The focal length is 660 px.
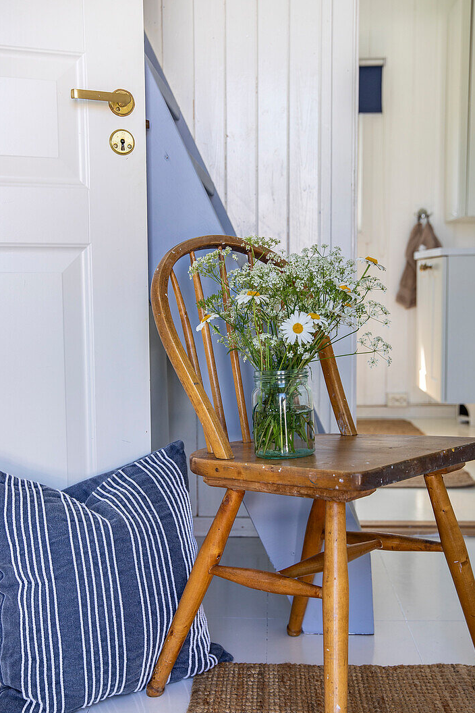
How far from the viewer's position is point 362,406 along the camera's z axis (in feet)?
13.9

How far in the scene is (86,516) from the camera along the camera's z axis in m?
1.20

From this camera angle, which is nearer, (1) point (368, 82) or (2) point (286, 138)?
(2) point (286, 138)

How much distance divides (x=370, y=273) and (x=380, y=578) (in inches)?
80.1

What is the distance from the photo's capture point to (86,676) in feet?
3.75

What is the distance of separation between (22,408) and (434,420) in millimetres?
3243

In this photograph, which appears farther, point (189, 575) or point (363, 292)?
point (363, 292)

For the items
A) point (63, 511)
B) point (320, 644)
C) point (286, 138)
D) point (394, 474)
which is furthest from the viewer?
point (286, 138)

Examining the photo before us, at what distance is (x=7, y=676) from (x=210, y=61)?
5.25 ft

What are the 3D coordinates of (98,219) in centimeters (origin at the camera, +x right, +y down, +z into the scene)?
(-29, -28, 135)

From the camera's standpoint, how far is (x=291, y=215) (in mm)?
1891

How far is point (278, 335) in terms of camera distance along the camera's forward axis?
1.12 metres

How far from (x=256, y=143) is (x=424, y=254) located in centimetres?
154

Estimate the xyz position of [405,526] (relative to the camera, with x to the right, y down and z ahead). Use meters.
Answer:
(0.56, 0.57, 2.19)

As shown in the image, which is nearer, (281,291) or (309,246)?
(281,291)

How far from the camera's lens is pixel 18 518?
1151 mm

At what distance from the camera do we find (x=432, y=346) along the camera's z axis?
10.4 feet

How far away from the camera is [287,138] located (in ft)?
6.12

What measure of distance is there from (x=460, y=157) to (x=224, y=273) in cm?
306

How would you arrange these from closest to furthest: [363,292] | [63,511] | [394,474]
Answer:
[394,474] → [63,511] → [363,292]

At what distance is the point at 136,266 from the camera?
4.53ft

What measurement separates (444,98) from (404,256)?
999 mm

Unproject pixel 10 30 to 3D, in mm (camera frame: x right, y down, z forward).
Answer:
(-445, -640, 1290)
